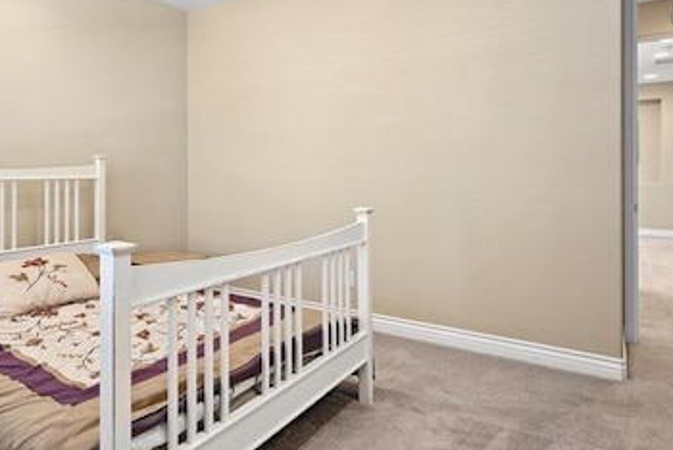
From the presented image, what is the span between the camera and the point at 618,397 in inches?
108

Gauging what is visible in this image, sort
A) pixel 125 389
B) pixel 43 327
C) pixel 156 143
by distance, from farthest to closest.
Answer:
1. pixel 156 143
2. pixel 43 327
3. pixel 125 389

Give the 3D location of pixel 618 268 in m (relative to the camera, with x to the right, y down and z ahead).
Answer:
(1.42, 0.19, 2.87)

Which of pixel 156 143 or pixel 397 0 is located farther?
pixel 156 143

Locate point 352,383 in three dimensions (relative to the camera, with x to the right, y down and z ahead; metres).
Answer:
(0.05, 0.79, 2.66)

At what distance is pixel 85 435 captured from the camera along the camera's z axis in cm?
122

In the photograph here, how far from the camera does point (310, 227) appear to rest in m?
3.75

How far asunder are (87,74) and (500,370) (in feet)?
10.7

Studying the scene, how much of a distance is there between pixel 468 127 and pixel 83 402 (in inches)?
102

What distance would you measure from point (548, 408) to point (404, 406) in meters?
0.66

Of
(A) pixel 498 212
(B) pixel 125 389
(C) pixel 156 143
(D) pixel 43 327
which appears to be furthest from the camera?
(C) pixel 156 143

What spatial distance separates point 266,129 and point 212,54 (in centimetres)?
88

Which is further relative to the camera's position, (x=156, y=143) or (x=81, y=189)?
(x=156, y=143)

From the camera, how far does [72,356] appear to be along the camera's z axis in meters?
1.76

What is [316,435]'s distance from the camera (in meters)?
2.15

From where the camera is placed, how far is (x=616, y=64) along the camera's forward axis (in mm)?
2728

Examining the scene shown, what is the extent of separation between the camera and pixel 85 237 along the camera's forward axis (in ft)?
10.8

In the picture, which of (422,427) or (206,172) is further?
(206,172)

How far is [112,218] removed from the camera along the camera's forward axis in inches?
139

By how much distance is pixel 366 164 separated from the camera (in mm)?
3453

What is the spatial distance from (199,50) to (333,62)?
53.2 inches

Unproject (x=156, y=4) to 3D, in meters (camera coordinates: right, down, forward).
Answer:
(-1.52, -1.86, 3.72)

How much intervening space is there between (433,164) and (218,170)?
5.97 ft
